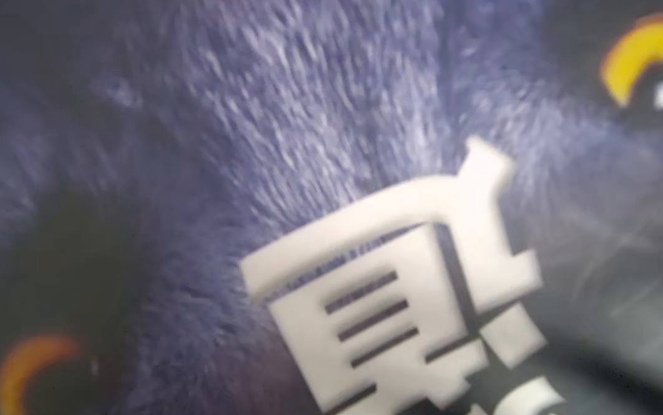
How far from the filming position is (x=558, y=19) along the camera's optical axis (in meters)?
0.066

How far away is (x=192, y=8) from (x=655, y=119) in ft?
0.239

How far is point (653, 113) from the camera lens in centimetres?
7.1

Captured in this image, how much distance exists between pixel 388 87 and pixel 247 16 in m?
0.022

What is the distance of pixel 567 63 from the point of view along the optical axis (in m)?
0.067

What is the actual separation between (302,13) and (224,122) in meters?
0.018

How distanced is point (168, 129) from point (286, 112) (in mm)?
17

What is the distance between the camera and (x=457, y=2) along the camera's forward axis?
0.212 feet

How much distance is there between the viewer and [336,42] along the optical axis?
6.2cm

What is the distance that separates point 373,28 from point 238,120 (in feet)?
0.074

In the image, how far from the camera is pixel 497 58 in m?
0.066

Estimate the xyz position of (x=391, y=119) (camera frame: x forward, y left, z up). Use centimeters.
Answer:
(6.5, -0.9, 1.2)

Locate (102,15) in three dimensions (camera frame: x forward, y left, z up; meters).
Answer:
(0.056, 0.030, 0.023)

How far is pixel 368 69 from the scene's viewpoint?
0.063 m

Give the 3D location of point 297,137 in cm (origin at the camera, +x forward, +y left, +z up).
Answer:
(6.3, 0.5, 0.9)

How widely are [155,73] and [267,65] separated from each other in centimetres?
1.5

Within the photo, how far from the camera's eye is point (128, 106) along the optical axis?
5.8cm

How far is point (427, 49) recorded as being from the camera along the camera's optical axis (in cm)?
6.4
